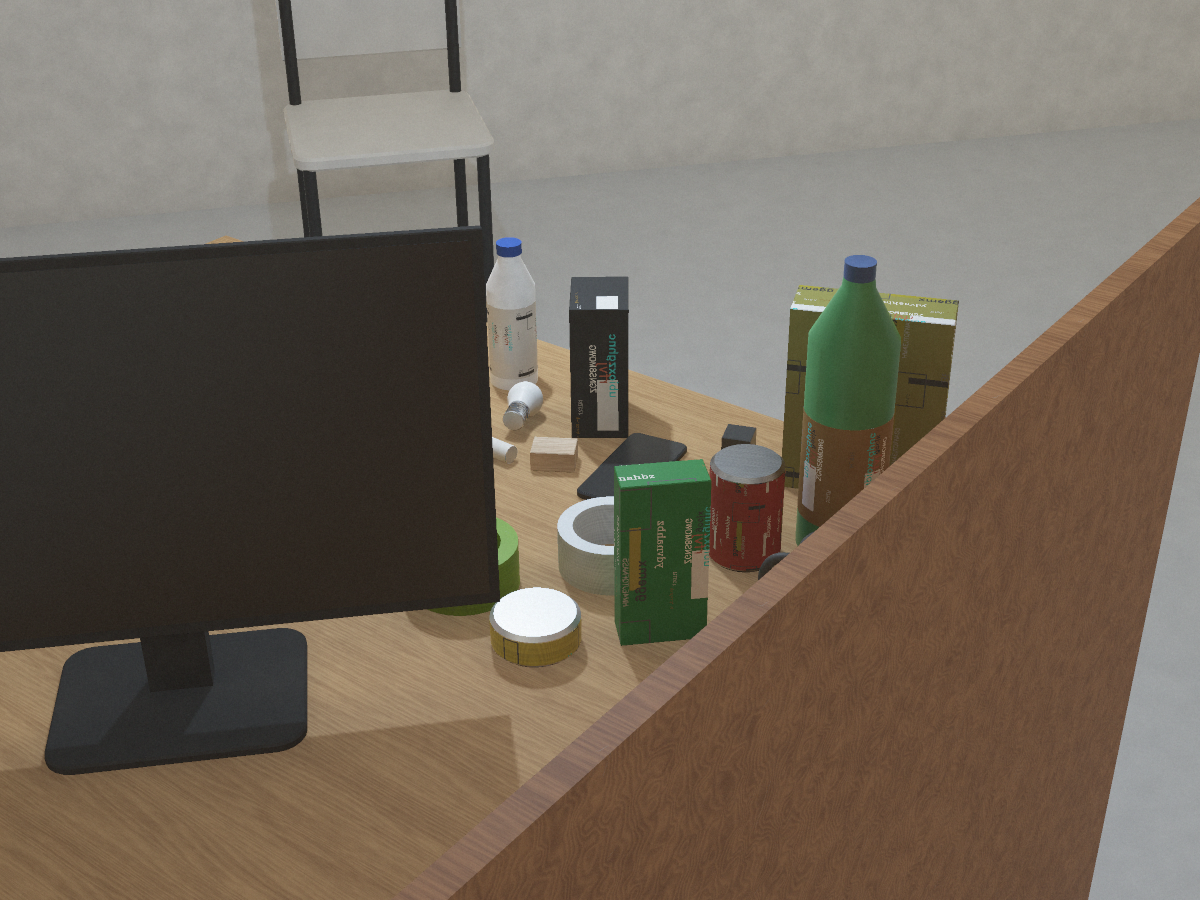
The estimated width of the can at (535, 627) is 0.08 m.
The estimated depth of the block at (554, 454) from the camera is 1.73 m.
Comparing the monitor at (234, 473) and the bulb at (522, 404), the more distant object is the bulb.
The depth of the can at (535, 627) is 1.44 m.
